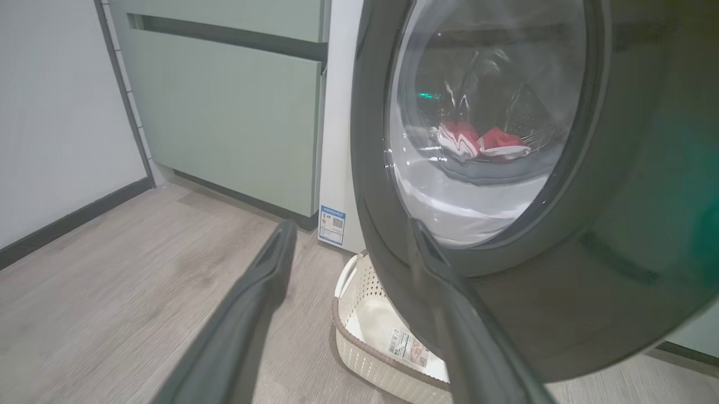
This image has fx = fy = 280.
<question>What's the distance to point (345, 333) from the camera position, in cm?</question>
<answer>about 42.8 cm</answer>
<question>Determine whether point (177, 92) is positioned at a distance of less than 160 cm from the camera. (yes/no)</question>
<answer>yes</answer>
<question>Camera-to-point (340, 87) range, in cm?</question>
<answer>about 51.8 cm</answer>
